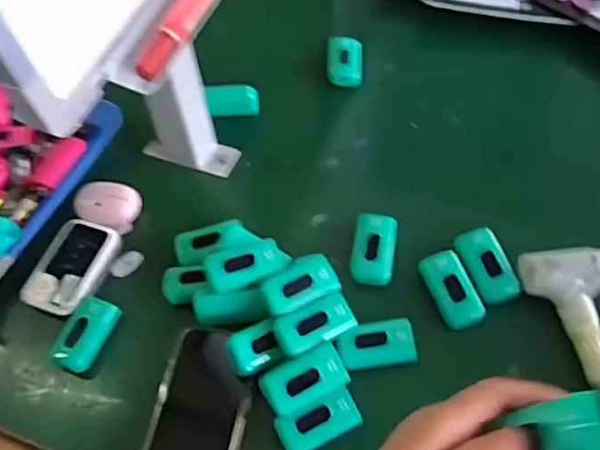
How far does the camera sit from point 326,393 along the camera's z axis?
0.471 meters

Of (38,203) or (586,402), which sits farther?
(38,203)

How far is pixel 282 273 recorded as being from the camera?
51.4 cm

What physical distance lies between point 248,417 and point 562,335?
278mm

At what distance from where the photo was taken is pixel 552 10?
72.5 centimetres

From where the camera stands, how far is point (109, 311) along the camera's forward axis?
21.27 inches

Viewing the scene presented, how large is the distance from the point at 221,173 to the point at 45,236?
19.0 cm

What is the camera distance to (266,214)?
78.0 cm

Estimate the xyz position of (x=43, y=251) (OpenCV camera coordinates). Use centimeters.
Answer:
(-25.7, 2.7, 58.8)

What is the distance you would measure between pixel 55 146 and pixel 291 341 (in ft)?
1.201

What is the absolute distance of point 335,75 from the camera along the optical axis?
707 millimetres

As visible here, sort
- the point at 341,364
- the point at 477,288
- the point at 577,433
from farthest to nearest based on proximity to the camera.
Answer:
1. the point at 477,288
2. the point at 341,364
3. the point at 577,433

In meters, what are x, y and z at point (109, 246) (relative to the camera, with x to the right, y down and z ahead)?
(-0.189, 0.022, 0.582)

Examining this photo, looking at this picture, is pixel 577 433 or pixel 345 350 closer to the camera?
pixel 577 433

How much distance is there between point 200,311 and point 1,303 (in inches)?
8.37

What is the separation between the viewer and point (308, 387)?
18.41 inches

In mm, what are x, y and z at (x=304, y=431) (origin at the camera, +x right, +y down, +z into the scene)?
(4, 167, 469)

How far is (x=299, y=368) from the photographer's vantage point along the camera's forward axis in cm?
47.2

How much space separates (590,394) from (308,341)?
24.4cm

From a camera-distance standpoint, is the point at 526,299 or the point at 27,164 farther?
the point at 27,164

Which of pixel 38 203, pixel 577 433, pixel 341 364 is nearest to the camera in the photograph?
pixel 577 433

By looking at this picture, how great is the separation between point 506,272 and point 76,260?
0.408m

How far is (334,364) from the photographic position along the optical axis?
47.6cm
